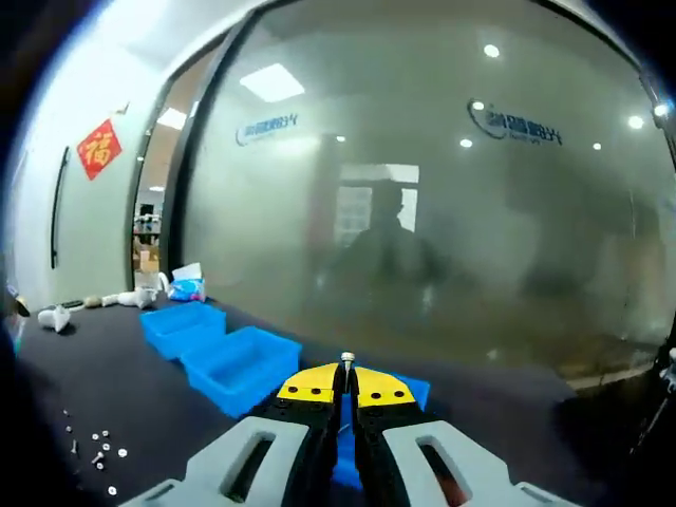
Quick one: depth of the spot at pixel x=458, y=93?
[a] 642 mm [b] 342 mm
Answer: b
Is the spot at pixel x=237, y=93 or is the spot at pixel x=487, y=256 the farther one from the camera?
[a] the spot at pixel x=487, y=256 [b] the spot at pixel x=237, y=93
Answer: b
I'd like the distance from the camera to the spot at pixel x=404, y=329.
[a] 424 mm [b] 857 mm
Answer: a
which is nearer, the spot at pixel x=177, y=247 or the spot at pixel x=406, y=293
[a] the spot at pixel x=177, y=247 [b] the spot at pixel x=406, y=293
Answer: b
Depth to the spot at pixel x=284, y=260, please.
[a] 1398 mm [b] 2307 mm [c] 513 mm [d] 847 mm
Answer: c
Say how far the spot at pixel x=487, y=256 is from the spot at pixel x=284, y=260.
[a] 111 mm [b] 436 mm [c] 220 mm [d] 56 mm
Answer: b
